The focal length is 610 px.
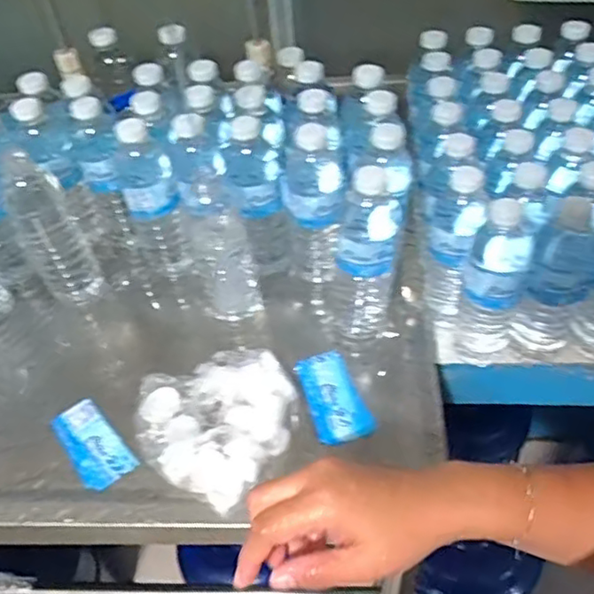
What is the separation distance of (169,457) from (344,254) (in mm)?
258

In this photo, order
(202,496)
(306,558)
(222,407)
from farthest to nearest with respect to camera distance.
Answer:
(222,407)
(202,496)
(306,558)

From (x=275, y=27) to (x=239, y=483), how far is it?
0.619 m

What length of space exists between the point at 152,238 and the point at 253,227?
129 millimetres

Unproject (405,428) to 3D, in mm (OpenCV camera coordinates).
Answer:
(110, 134, 620)

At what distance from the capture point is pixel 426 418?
61.8 centimetres

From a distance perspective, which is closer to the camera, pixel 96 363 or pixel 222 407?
pixel 222 407

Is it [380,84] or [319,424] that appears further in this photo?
[380,84]

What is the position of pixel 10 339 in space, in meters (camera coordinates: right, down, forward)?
(-0.351, 0.052, 0.749)

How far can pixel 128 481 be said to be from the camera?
59.0 centimetres

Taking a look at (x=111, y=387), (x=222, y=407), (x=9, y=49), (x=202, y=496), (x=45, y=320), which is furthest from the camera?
(x=9, y=49)

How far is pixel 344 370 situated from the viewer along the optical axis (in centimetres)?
64.8

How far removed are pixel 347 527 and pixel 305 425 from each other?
26.1 centimetres

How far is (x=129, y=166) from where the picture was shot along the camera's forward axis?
2.207 feet

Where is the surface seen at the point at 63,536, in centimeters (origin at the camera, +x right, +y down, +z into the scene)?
(-21.8, 22.4, 57.0)

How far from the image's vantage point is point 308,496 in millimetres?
352

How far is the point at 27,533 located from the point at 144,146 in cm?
40.0

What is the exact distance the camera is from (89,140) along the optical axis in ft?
2.332

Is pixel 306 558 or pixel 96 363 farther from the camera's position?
pixel 96 363

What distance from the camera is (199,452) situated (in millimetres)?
580

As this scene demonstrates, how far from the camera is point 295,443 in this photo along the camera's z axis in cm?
59.7

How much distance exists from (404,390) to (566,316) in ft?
0.635

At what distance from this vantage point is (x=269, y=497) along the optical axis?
0.371 meters
